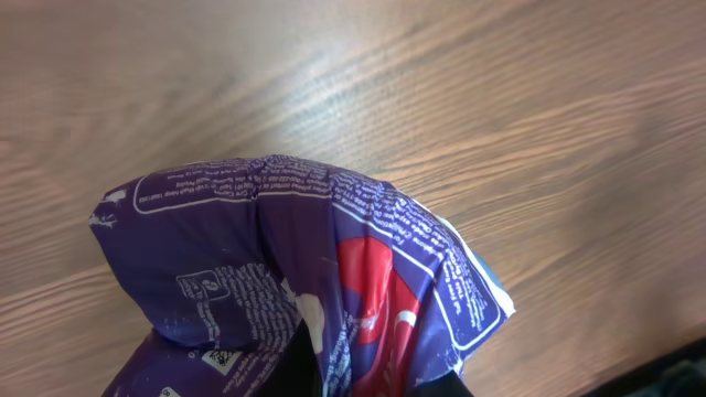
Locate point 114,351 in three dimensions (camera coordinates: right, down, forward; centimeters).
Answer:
(-22.4, 14.1, 33.0)

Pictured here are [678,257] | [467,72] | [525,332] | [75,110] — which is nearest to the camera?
[75,110]

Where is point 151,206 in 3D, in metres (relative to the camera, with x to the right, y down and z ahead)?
(-0.055, 0.002, 0.097)

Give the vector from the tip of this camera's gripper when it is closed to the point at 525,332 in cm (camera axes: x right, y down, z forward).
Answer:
(20.5, 12.5, 33.1)

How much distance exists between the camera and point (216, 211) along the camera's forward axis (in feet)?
0.308

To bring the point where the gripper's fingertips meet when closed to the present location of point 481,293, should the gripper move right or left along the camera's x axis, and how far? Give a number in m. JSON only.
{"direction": "right", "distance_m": 0.030}

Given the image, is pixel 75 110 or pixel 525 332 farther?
pixel 525 332

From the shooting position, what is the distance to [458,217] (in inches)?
14.97

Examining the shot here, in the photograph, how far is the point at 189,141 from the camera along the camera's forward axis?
1.028 feet

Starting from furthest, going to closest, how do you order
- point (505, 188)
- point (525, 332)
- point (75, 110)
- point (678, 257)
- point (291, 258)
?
point (678, 257), point (525, 332), point (505, 188), point (75, 110), point (291, 258)

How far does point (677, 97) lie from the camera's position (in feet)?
1.359

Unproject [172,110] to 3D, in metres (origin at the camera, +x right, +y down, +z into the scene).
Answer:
(-0.157, -0.077, 0.306)

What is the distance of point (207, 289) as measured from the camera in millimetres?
101

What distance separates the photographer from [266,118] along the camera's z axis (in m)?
0.323

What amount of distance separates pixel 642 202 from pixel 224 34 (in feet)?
1.632

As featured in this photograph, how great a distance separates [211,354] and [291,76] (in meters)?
0.267

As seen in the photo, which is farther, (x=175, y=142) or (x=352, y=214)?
(x=175, y=142)

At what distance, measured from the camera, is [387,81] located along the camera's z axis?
0.340 m

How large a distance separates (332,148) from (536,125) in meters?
0.222

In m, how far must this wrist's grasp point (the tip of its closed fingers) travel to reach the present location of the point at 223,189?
0.051

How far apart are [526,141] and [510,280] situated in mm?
157

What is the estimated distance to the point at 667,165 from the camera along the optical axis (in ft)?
1.404

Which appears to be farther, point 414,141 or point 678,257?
point 678,257

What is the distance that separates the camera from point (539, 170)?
0.392 metres

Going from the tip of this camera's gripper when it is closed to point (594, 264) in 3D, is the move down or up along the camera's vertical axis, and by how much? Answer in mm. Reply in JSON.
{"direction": "down", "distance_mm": 44}

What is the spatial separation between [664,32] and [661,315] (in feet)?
1.156

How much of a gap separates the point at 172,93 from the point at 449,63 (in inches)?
10.08
